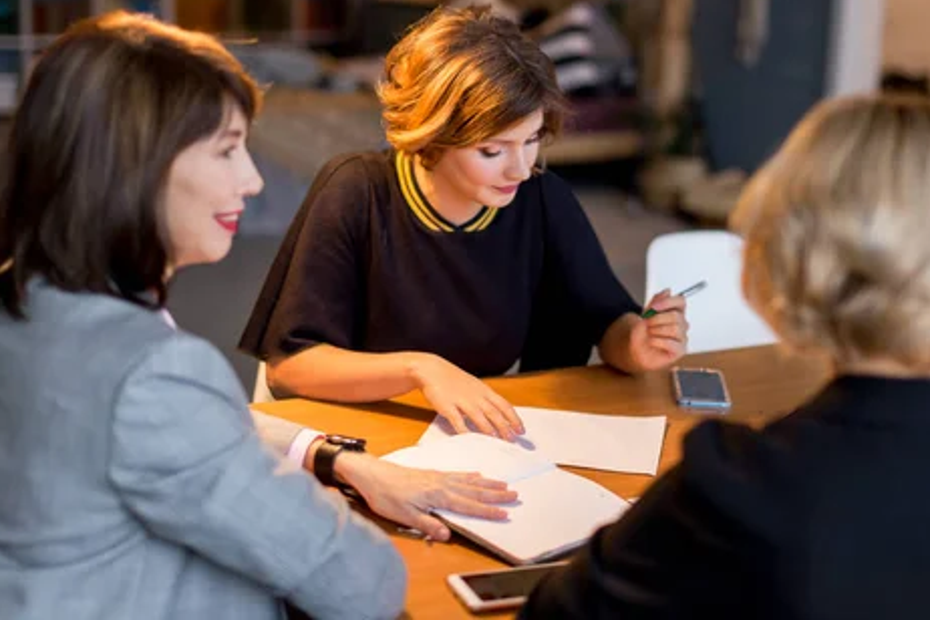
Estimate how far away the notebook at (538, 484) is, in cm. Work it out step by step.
Opposite edges: (394, 451), (583, 544)
True size across the view ≈ 24.9 cm
Size in pixels = √((583 − 394)² + (544 − 451)²) = 211 px
Focal length ≈ 1360 px
Depth = focal length × true size / size in pixels = 1360 × 24.9 / 211 = 160.5 cm
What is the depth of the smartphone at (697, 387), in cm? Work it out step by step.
Opposite edges: (673, 391), (728, 391)
True size across the view ≈ 8.2 cm
Size in pixels = 728 − 673 = 55 px
Depth = focal length × true size / size in pixels = 1360 × 8.2 / 55 = 202.8 cm
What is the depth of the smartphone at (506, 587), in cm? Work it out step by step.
Opposite edges: (448, 576), (567, 561)
True size across the view ≈ 12.4 cm
Size in pixels = √((567 − 448)² + (576 − 561)²) = 120 px
Depth = focal length × true size / size in pixels = 1360 × 12.4 / 120 = 140.5 cm
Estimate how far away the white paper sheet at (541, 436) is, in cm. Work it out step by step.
Opposite edges: (426, 430), (662, 445)
True size across the view ≈ 31.8 cm
Size in pixels = √((662 − 426)² + (445 − 430)²) = 236 px
Depth = focal length × true size / size in pixels = 1360 × 31.8 / 236 = 183.3 cm
